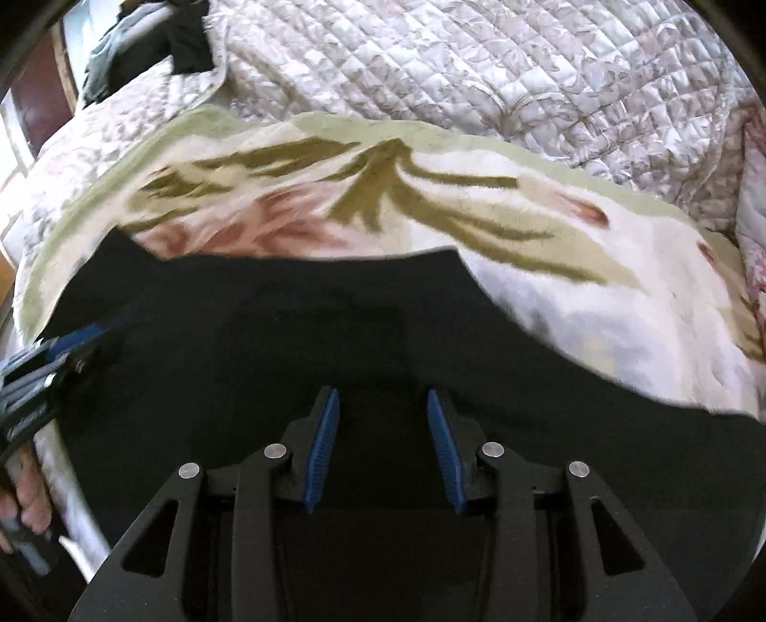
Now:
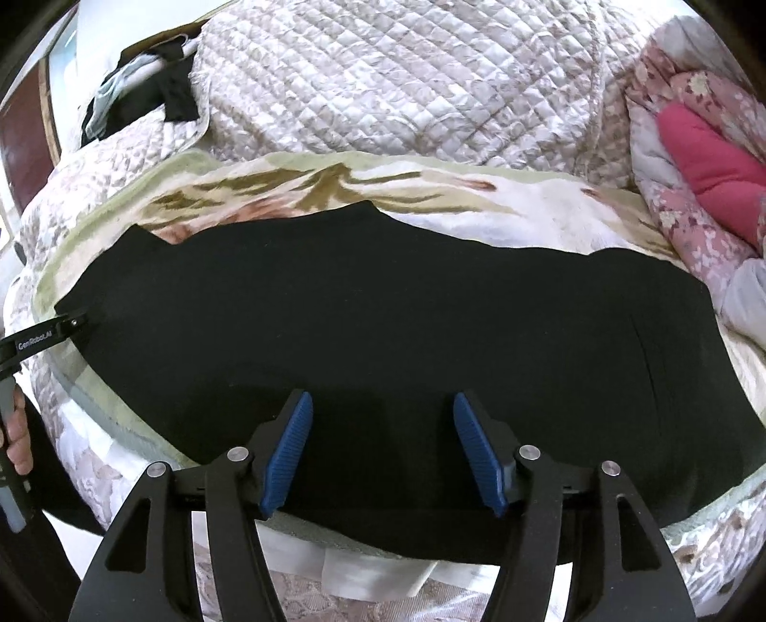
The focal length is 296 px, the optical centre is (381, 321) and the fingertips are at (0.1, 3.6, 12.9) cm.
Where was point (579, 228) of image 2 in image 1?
[701, 325]
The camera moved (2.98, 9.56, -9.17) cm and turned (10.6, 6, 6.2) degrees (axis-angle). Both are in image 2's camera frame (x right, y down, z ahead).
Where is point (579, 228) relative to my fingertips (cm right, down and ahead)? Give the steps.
Same point in image 1: (701, 325)
Lens distortion: too large to triangulate
Depth: about 23.2 cm
Right of the camera: about 19.4 cm
Down from the camera: about -9.1 cm
From the fingertips = (right, down, depth) - fingertips = (19.4, -9.1, 23.2) - (0.1, 3.6, 12.9) = (19.3, -12.7, 10.3) cm
Would closing now pinch that exact spot? no
